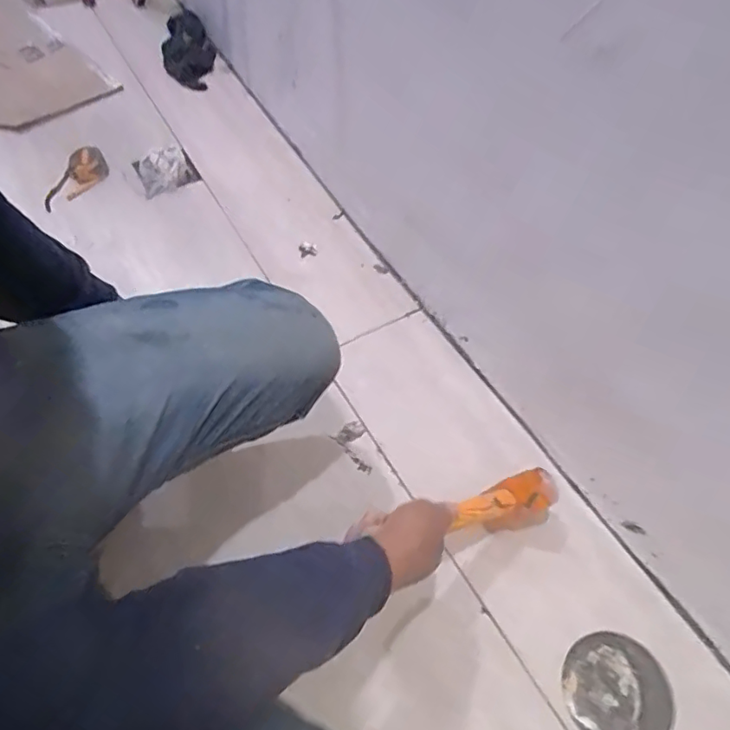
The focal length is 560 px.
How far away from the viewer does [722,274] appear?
492mm

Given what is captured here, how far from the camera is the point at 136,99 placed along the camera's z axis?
127.4 centimetres

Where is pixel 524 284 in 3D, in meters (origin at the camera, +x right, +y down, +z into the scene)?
(0.214, -0.108, 0.756)

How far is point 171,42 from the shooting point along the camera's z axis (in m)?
1.32

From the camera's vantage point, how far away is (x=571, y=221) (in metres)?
0.64

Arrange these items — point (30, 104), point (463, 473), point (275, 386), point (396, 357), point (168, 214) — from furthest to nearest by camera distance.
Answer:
point (30, 104) > point (168, 214) > point (396, 357) > point (463, 473) > point (275, 386)

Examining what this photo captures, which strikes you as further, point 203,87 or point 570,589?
point 203,87

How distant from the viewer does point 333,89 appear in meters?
0.94

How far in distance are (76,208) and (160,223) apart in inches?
6.48

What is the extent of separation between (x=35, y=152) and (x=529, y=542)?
118.2 cm

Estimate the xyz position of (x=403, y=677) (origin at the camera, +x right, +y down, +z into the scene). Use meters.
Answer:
(0.044, 0.360, 0.645)

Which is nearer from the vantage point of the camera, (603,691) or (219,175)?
(603,691)

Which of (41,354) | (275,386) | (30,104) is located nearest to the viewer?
(41,354)

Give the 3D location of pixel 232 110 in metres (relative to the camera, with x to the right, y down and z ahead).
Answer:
(-0.293, -0.563, 1.242)

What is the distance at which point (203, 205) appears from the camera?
1057 mm

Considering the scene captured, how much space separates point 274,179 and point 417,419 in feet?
1.92

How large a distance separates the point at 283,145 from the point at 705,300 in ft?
2.97

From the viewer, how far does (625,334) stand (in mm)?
638

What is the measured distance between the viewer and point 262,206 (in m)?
1.07

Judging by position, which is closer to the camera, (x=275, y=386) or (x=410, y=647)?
(x=275, y=386)

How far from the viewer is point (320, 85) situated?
3.190 ft

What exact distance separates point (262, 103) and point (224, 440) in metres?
0.93

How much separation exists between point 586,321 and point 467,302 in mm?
217
